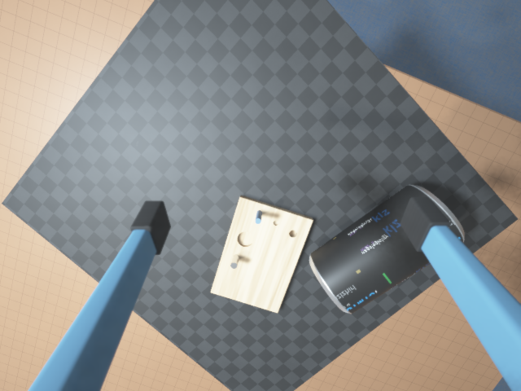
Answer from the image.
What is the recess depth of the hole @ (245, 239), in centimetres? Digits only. 0.5
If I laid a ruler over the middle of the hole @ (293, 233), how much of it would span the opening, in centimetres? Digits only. 0.8
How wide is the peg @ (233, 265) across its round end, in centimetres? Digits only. 0.7
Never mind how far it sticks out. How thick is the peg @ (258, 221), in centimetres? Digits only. 0.6
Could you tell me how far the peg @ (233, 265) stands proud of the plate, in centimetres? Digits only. 1.9
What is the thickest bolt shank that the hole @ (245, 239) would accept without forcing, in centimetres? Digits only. 1.7
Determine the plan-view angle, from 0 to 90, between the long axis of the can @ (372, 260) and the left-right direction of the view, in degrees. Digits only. 39
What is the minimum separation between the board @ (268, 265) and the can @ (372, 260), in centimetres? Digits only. 1.1
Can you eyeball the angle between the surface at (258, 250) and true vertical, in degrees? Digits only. 90
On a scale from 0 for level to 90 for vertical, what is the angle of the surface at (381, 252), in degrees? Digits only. 27
